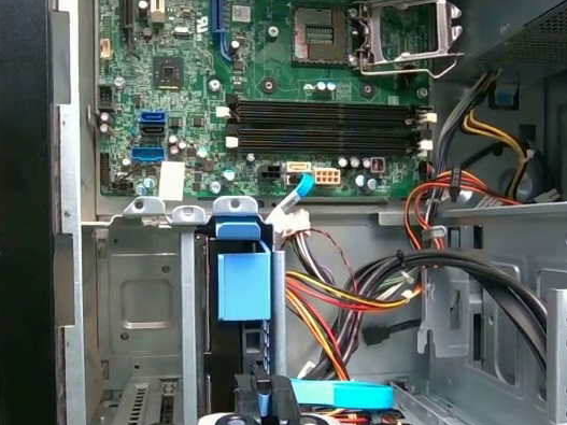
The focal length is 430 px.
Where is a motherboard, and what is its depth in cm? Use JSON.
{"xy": [234, 90], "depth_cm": 30.2}
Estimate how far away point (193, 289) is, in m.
0.16
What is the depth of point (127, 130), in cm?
29.2
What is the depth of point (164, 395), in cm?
28.1
